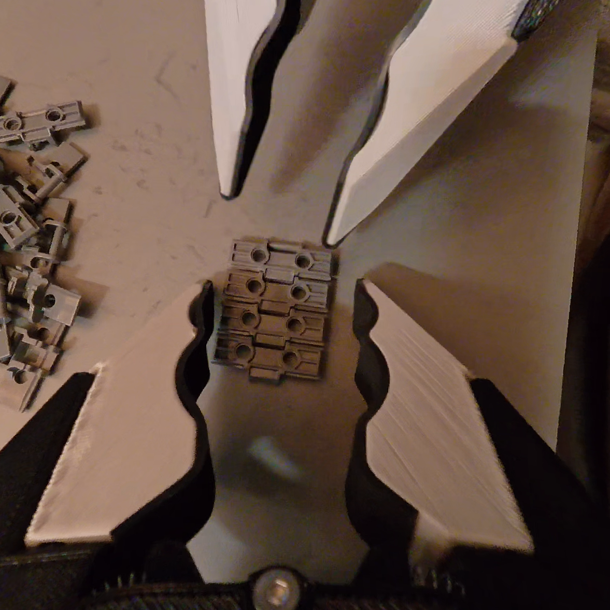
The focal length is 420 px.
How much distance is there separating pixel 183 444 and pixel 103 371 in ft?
0.101

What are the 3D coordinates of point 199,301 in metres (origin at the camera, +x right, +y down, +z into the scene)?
(-0.031, 0.000, 0.119)

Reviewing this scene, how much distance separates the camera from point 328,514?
0.135 meters

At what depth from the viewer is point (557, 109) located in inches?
7.49

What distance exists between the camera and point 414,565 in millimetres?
65

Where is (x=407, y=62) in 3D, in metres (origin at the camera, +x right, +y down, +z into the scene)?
(0.023, -0.055, 0.101)

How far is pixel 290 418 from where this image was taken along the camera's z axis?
144 millimetres

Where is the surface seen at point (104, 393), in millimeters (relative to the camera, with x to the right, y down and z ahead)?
(-43, 19, 85)

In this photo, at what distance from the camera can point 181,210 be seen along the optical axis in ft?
0.540

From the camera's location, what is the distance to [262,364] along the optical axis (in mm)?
143

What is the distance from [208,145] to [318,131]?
46mm

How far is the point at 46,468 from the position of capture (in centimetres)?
6.8

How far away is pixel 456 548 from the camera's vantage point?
0.200ft

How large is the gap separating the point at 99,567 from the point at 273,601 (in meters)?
0.025

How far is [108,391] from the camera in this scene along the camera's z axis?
0.085 metres
